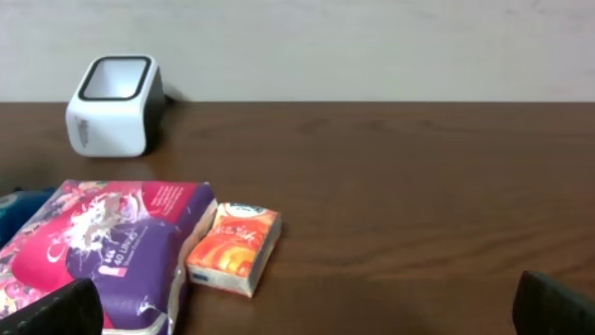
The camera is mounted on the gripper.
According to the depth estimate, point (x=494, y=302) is 29.0 cm from the camera.
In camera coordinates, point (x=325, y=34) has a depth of 54.8 cm.
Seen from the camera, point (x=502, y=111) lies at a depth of 56.0 cm.
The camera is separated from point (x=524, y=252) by 33.3 cm.
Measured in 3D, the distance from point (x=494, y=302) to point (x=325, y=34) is 39.1 cm.
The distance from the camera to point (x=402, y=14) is 53.2 cm.
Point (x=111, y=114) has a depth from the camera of 43.9 cm.
